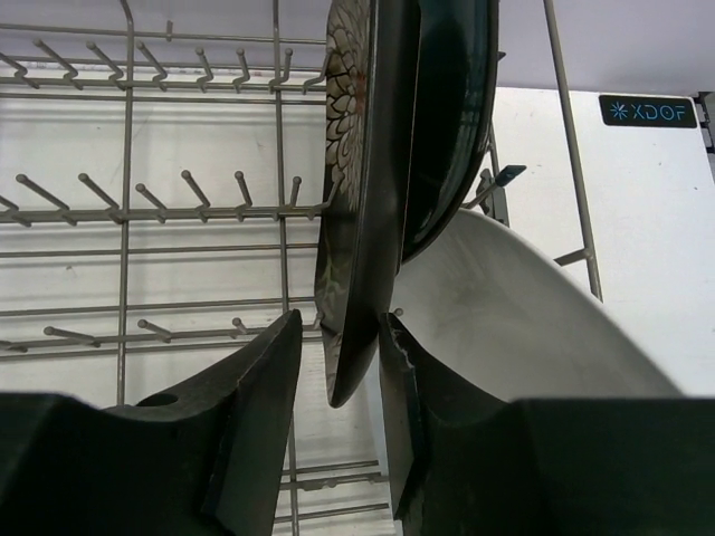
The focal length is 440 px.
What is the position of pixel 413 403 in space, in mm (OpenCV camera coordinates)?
(10, 22, 76)

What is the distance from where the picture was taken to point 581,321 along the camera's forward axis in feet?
0.480

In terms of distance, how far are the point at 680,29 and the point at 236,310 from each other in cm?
44.1

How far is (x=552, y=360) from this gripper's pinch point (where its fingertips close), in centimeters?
8.6

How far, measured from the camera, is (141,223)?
12.90 inches

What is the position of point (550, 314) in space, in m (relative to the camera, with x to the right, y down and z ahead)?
(0.072, 0.015, 0.164)

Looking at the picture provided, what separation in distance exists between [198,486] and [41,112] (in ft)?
1.251

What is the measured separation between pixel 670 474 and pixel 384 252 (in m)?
0.108

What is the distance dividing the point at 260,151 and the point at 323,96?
6.9 centimetres

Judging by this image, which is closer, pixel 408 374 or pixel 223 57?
pixel 408 374

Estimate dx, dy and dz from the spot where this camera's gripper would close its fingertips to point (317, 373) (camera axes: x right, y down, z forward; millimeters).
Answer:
(-23, 56, 174)

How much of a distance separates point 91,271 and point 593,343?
1.060 ft

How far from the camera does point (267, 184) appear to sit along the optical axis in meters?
0.349

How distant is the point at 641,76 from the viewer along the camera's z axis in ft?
1.408

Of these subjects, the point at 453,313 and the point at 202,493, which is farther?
the point at 453,313

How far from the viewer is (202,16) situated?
0.329m

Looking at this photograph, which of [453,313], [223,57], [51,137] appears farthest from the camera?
[223,57]

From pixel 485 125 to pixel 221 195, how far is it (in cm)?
24.3

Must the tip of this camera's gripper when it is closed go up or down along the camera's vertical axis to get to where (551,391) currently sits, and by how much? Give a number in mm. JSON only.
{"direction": "down", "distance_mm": 30}

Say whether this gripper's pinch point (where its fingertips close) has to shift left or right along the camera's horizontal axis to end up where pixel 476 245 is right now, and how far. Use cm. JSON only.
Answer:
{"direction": "right", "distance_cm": 6.0}

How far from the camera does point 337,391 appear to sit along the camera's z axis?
0.478 feet

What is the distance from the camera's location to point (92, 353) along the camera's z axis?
1.006ft

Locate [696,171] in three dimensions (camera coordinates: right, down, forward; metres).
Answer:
(0.343, -0.105, 0.439)

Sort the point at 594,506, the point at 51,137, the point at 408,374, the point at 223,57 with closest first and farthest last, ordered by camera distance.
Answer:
the point at 594,506 < the point at 408,374 < the point at 51,137 < the point at 223,57

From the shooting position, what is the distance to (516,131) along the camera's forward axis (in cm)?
41.2

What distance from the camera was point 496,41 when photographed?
150 millimetres

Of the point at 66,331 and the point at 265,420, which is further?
the point at 66,331
